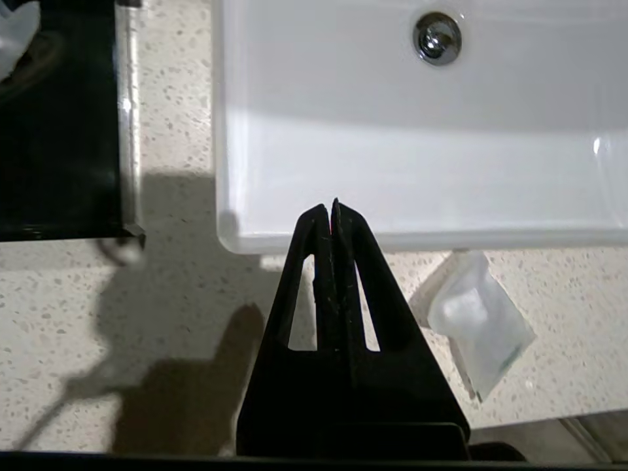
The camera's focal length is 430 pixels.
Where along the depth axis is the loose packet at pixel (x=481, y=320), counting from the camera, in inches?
12.3 inches
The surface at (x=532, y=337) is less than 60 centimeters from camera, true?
yes
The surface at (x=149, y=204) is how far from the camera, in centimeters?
25.6 centimeters
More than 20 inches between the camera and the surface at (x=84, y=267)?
no
